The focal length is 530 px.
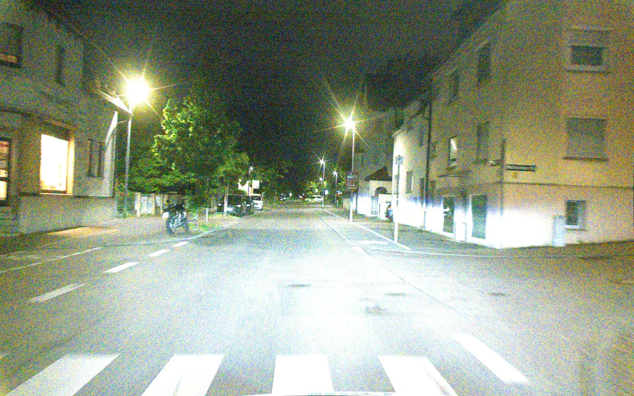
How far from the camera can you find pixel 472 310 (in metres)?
7.45

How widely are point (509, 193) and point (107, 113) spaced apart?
56.8ft

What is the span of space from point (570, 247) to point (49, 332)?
548 inches

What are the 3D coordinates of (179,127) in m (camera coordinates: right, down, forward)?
(-6.29, -2.83, 23.54)

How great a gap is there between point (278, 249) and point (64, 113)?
10024 mm

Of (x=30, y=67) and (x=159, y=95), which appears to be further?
(x=159, y=95)

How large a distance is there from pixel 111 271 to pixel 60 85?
10940 mm

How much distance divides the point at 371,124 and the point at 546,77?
1215 inches

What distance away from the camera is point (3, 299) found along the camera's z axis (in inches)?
305

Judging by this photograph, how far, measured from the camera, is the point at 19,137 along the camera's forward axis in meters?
17.2

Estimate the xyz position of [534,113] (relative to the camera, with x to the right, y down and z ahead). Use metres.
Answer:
(6.65, -2.45, 16.72)

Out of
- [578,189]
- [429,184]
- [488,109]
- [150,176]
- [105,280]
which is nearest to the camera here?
[105,280]

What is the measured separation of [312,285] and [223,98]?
16462 millimetres

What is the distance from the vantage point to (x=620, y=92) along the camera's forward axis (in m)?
16.8

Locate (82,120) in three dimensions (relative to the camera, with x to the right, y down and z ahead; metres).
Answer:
(-9.44, -2.77, 20.99)

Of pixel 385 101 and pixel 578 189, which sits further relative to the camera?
pixel 385 101

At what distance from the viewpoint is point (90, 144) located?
73.8 feet

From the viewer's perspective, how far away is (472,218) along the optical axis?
762 inches

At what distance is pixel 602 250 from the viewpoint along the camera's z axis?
14.4 meters

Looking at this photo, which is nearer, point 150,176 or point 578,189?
point 578,189

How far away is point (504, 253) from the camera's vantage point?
1469cm

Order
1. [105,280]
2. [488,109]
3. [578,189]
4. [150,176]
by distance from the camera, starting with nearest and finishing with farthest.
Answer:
[105,280] < [578,189] < [488,109] < [150,176]

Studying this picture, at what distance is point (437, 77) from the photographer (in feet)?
82.0
